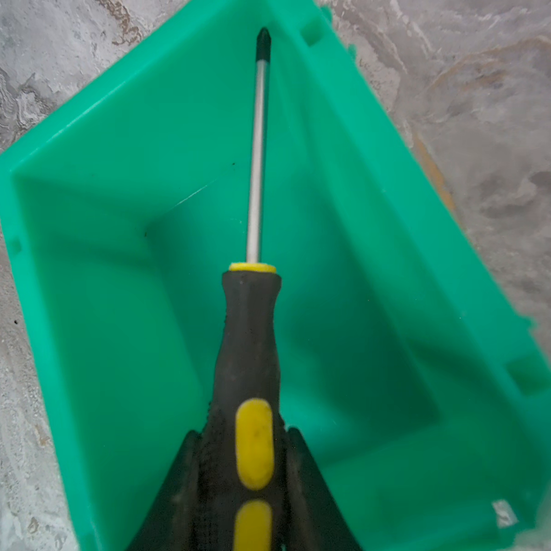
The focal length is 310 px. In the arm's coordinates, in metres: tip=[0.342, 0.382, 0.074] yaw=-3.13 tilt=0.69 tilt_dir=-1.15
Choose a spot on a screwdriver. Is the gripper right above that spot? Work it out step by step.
Screwdriver: at (244, 496)
Spot straight below the gripper: (249, 448)
Gap right in the picture ≈ 0.008 m
Gap up in the picture ≈ 0.000 m
Picture right, in the arm's axes = (cos(yaw), sin(yaw)) = (cos(-3.13), sin(-3.13)) = (-1.000, -0.012)
Picture up, in the arm's axes = (-sin(yaw), cos(yaw)) = (0.012, -1.000)
Move = gap right × picture right + gap up × picture up = 0.008 × (-1.000, -0.012) + 0.000 × (0.012, -1.000) = (-0.008, 0.000) m
Goal = tip + move = (0.342, 0.382) + (-0.008, 0.000) = (0.334, 0.382) m
Length of the move = √((-0.008)² + 0.000²) = 0.008 m
Lined up (within 0.02 m)? 0.008 < 0.02, so yes
